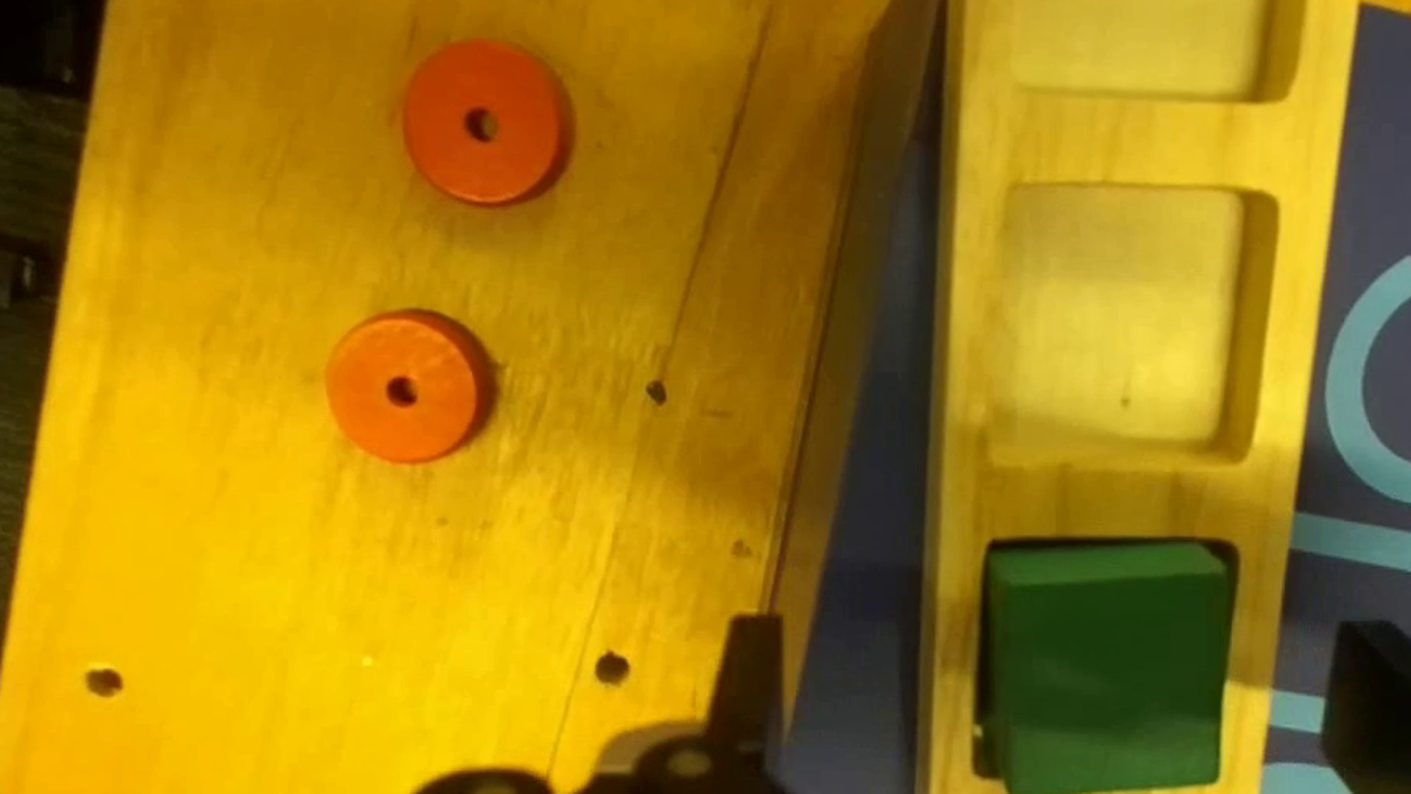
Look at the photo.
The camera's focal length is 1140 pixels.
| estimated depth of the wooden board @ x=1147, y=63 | 15.7 centimetres. |
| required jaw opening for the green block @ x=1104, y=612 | 3.6 centimetres. |
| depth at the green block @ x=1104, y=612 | 16.4 centimetres. |
